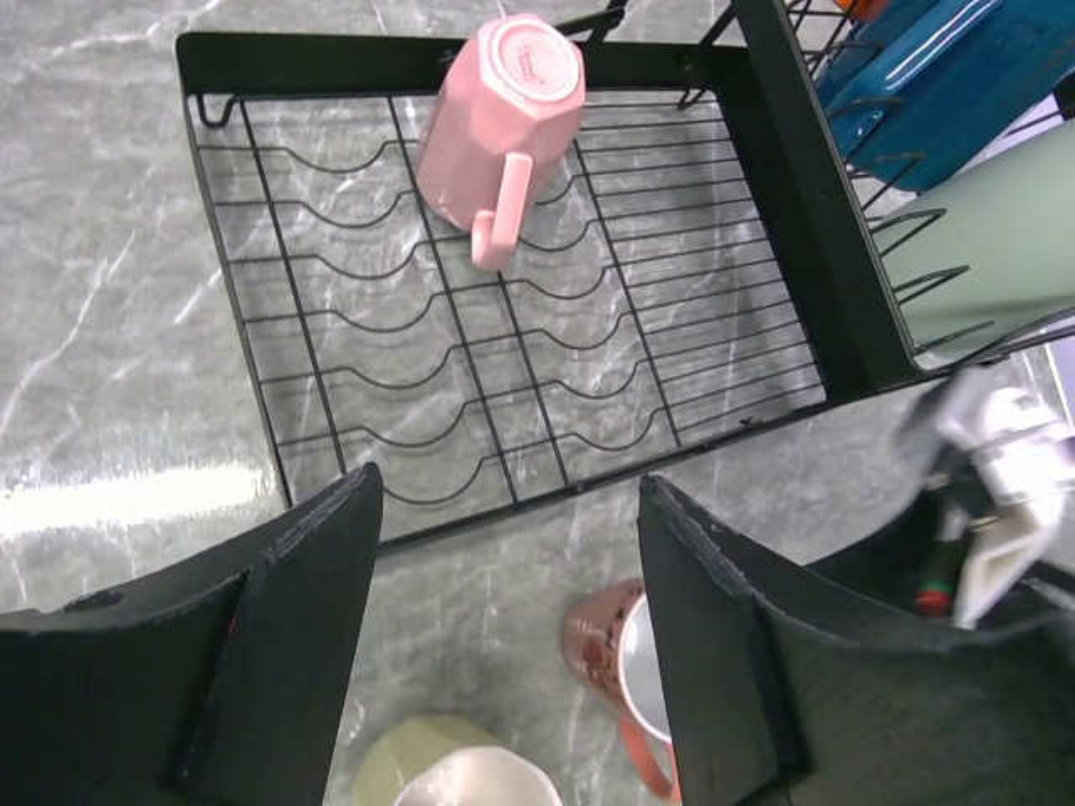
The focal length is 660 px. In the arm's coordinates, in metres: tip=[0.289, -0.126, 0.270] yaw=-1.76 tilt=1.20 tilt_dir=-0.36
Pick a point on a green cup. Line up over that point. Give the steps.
Green cup: at (434, 759)
Where the gripper would land: (352, 553)
Gap right in the image ≈ 0.025 m
Gap up in the image ≈ -0.089 m
Image right, in the arm's axes = (cos(yaw), sin(yaw)) = (cos(-1.76), sin(-1.76)) = (-0.188, -0.982)
Image up, in the arm's axes = (-sin(yaw), cos(yaw)) = (0.982, -0.188)
Move = gap right * image right + gap up * image up = 0.025 * (-0.188, -0.982) + (-0.089) * (0.982, -0.188) = (-0.092, -0.008) m
New position = tip + move = (0.289, -0.126) + (-0.092, -0.008) = (0.197, -0.134) m
Length of the move = sqrt((-0.092)^2 + (-0.008)^2) = 0.092 m
Lined up to begin with (within 0.02 m)? 0.092 >= 0.02, so no
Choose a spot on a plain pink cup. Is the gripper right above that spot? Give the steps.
Plain pink cup: at (506, 121)
Where the gripper would land: (352, 553)
Gap right in the image ≈ 0.040 m
Gap up in the image ≈ 0.207 m
Image right, in the arm's axes = (cos(yaw), sin(yaw)) = (cos(-1.76), sin(-1.76)) = (-0.188, -0.982)
Image up, in the arm's axes = (-sin(yaw), cos(yaw)) = (0.982, -0.188)
Move = gap right * image right + gap up * image up = 0.040 * (-0.188, -0.982) + 0.207 * (0.982, -0.188) = (0.196, -0.078) m
New position = tip + move = (0.289, -0.126) + (0.196, -0.078) = (0.485, -0.204) m
Length of the move = sqrt(0.196^2 + (-0.078)^2) = 0.211 m
Lined up (within 0.02 m)? 0.211 >= 0.02, so no
